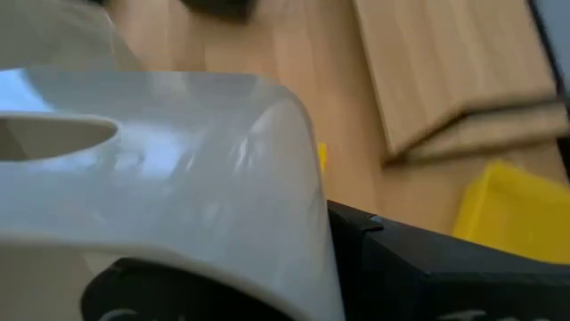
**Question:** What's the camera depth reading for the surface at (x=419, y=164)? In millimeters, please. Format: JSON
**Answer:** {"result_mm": 359}

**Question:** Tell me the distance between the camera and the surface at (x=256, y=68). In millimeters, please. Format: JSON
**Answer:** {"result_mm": 393}

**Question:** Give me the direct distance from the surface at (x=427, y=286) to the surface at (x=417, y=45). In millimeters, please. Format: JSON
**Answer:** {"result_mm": 391}

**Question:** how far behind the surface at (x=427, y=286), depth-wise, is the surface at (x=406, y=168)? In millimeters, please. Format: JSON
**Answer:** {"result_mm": 320}

